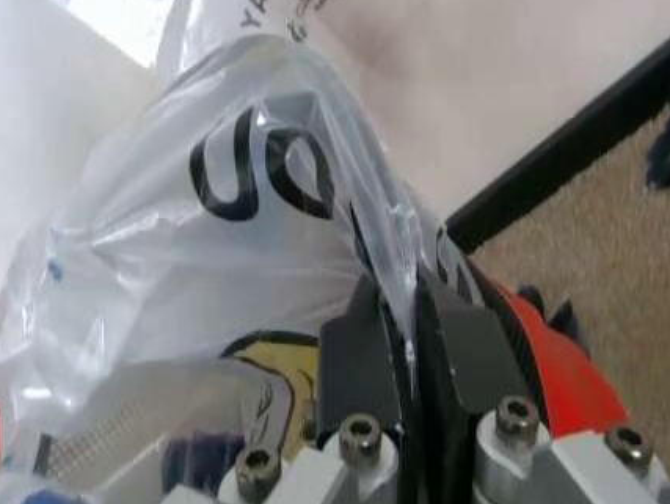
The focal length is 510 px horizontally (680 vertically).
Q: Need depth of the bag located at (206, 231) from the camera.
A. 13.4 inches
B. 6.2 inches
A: B
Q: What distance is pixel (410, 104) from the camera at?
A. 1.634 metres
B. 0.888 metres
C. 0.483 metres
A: C
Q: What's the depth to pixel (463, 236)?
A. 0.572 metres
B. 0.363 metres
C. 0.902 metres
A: A
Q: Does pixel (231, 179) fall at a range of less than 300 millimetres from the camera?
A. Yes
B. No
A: A
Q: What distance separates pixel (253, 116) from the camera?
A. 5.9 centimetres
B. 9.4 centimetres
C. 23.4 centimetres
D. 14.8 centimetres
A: D
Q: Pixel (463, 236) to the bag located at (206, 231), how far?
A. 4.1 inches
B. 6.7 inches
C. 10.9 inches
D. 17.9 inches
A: D
